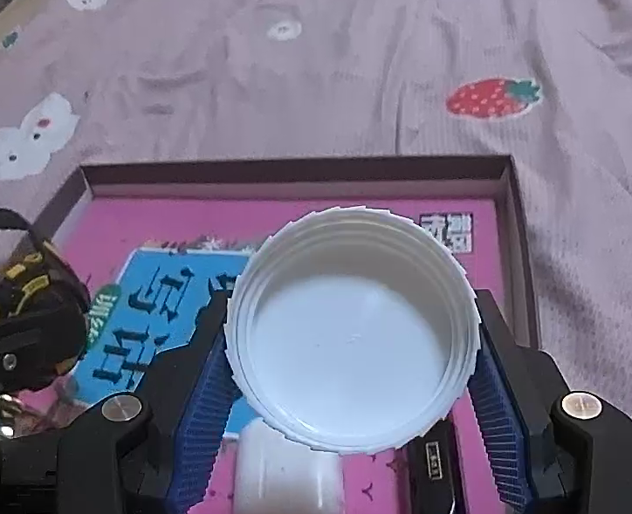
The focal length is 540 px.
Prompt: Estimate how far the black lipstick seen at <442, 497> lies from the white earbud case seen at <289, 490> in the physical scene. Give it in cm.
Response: 5.8cm

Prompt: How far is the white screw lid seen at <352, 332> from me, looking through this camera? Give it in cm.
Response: 11.1cm

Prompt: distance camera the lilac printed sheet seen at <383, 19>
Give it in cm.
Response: 48.4cm

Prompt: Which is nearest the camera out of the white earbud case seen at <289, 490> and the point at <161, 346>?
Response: the white earbud case seen at <289, 490>

